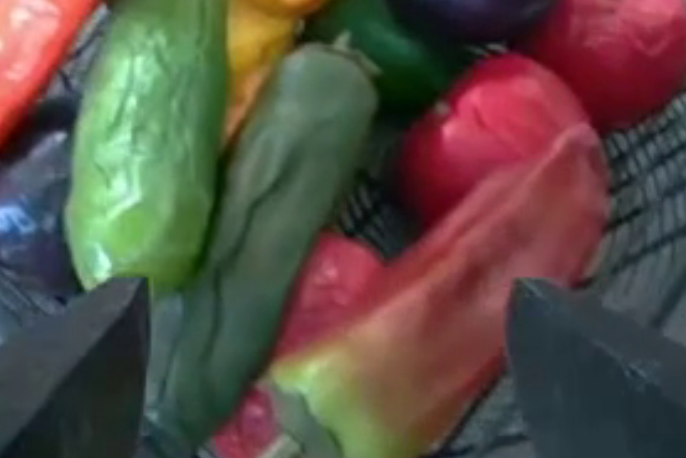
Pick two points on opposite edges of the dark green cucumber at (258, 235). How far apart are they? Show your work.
Actual size ≈ 11.8 cm
Edge pixels: (165, 431), (346, 52)
Apparent size = √((346 - 165)² + (431 - 52)²) = 420 px
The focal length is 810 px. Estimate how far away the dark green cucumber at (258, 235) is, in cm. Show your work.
Depth = focal length · actual size / apparent size = 810 · 11.8 / 420 = 22.8 cm
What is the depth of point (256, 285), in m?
0.213
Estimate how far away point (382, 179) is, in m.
0.293
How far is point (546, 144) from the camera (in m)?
0.248
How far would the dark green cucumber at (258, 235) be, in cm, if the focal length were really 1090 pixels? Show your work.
Depth = focal length · actual size / apparent size = 1090 · 11.8 / 420 = 30.6 cm
